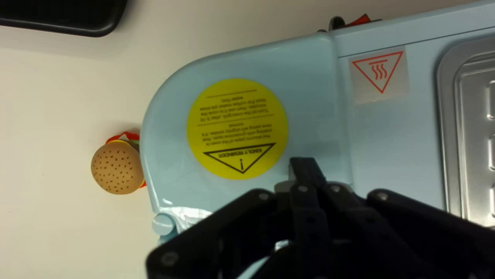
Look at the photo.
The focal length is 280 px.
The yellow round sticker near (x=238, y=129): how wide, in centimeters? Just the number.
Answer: 6.5
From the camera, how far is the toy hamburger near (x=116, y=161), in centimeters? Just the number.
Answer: 33.9
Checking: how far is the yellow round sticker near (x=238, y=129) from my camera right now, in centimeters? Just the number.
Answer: 18.1
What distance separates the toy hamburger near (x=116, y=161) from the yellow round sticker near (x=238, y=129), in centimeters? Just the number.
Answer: 22.1
